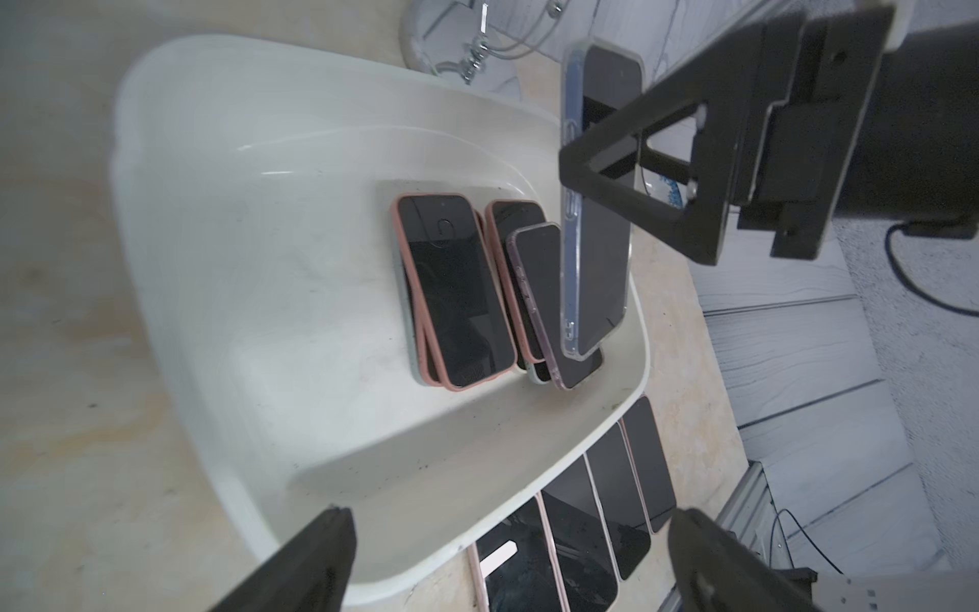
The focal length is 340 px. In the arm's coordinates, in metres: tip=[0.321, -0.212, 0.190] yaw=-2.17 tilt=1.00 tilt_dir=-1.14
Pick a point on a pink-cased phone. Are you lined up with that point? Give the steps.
Pink-cased phone: pixel (423, 317)
Spot straight below the gripper: (335, 477)
Offset right in the picture ≈ 0.039 m
Offset up in the picture ≈ 0.102 m
Picture right, in the arm's axes = (cos(yaw), sin(yaw)) = (cos(-2.17), sin(-2.17)) = (-0.564, -0.826)
Picture up, in the arm's axes = (-sin(yaw), cos(yaw)) = (0.826, -0.564)
Move = offset right * picture right + offset up * picture up = 0.039 * (-0.564, -0.826) + 0.102 * (0.826, -0.564) = (0.062, -0.090) m
Target = tip + move = (0.321, -0.212) + (0.062, -0.090) = (0.383, -0.302) m
Length of the move = sqrt(0.062^2 + (-0.090)^2) = 0.109 m
Lined up (within 0.02 m)? 0.109 >= 0.02, so no
